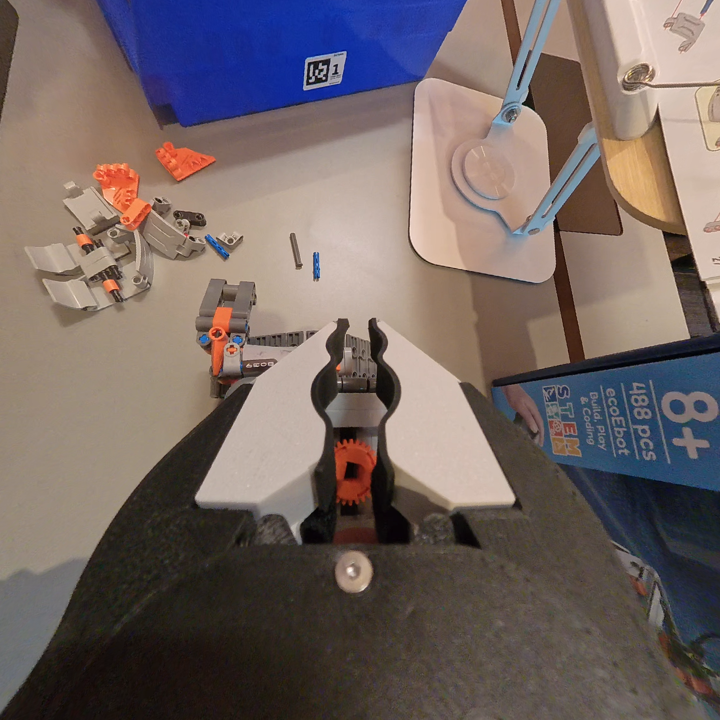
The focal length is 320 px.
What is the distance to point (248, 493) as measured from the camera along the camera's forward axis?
65 mm

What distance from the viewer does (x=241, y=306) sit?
0.170 metres

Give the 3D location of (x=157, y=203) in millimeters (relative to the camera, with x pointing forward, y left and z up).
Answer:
(243, 158, 122)

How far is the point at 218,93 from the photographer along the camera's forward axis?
0.257 m

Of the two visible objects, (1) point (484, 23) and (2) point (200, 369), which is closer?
(2) point (200, 369)

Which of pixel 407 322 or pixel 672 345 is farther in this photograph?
pixel 407 322

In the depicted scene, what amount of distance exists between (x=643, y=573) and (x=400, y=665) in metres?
0.209

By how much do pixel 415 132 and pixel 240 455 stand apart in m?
0.377

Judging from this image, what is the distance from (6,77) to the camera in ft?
0.804

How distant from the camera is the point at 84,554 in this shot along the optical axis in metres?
0.209

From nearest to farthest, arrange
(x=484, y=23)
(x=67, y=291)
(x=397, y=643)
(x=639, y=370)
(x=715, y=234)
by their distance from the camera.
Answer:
(x=397, y=643), (x=715, y=234), (x=639, y=370), (x=67, y=291), (x=484, y=23)

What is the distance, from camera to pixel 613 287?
36.0 cm

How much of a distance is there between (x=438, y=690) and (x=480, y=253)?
0.338 meters

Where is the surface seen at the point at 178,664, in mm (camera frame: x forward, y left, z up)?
(41, 23, -39)

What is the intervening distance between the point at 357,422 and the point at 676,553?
0.548ft

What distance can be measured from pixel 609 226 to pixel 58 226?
54.7cm

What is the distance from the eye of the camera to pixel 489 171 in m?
0.333

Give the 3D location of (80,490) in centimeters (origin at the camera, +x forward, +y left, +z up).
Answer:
(21.4, 18.8, -8.7)

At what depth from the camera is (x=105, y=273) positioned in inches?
9.04

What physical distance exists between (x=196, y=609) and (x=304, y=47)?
0.356 metres

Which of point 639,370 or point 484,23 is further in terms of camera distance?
point 484,23

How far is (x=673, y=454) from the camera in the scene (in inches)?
6.14

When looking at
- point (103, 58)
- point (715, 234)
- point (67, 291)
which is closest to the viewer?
point (715, 234)
